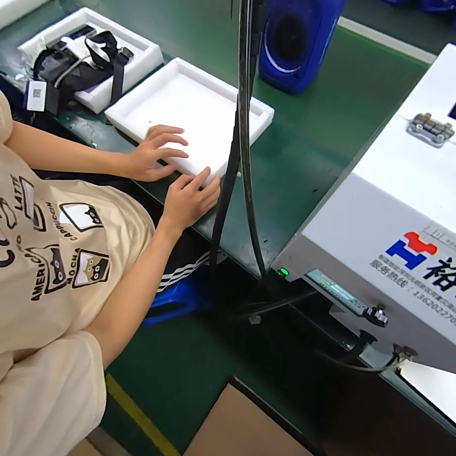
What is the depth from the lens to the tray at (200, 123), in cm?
58.3
